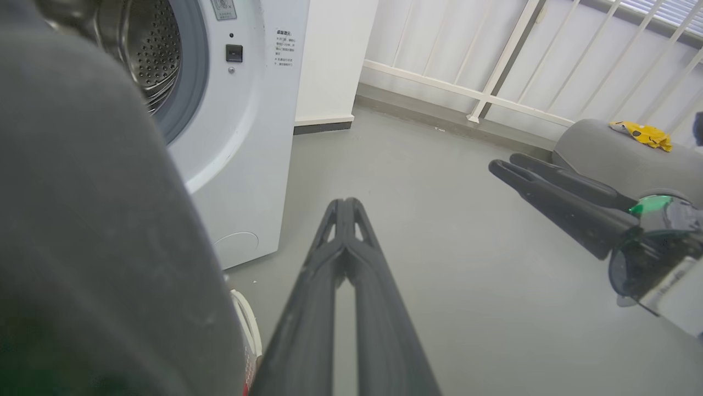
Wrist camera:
Input: Looking at this photo, what's the depth of the surface at (247, 122)? No need to be exact.
Output: 423 millimetres
Input: Looking at this photo, what's the depth of the surface at (245, 51)? No need to be exact.
Output: 362 millimetres
Input: Looking at this photo, what's the depth of the surface at (560, 287)? No need to be exact.
Output: 820 millimetres
Input: Looking at this photo, what's the depth of the surface at (175, 144)? No need to be exact.
Output: 389 millimetres
Input: Looking at this photo, what's the depth of the surface at (324, 36)? No need to be exact.
Output: 1005 millimetres
Input: Looking at this photo, what's the depth of the surface at (322, 104)? No need to be exact.
Output: 1188 millimetres
Input: How far away from the viewer does the surface at (396, 235) sit? No need to be exact.
Output: 842 millimetres
